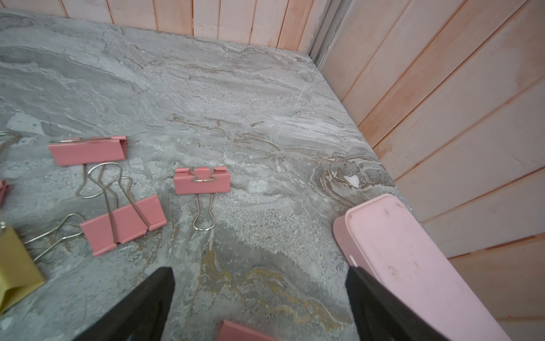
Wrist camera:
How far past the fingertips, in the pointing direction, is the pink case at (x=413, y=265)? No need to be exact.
0.05 meters
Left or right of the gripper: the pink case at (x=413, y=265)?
right
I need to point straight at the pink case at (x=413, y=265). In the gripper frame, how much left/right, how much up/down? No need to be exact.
right: 0.14 meters, then down: 0.06 meters
